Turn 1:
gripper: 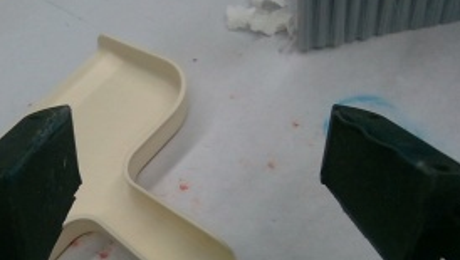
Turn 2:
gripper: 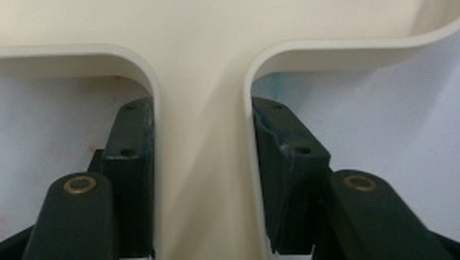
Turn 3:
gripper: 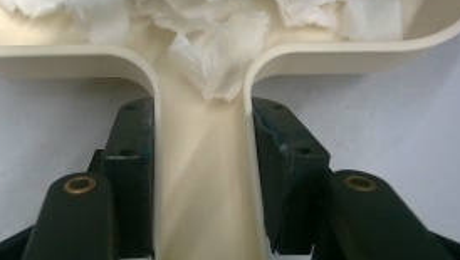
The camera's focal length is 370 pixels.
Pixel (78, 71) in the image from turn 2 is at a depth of 0.10 metres.
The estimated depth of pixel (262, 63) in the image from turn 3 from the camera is 0.10 metres.
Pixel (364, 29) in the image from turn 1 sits 0.23 metres from the camera.
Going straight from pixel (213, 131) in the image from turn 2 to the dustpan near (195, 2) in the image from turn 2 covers 0.04 metres.
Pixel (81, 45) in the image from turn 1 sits 0.27 metres from the camera.
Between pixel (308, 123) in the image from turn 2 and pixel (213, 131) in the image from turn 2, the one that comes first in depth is pixel (213, 131) in the image from turn 2.
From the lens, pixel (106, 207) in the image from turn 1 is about 0.18 metres away.
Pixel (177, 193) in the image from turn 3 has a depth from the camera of 0.10 metres.
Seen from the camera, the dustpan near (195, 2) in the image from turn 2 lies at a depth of 0.12 metres.
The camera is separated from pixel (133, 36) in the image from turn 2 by 0.11 metres.
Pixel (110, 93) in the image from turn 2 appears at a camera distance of 0.13 metres.
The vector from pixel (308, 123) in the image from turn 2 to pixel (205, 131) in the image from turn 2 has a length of 0.05 metres.
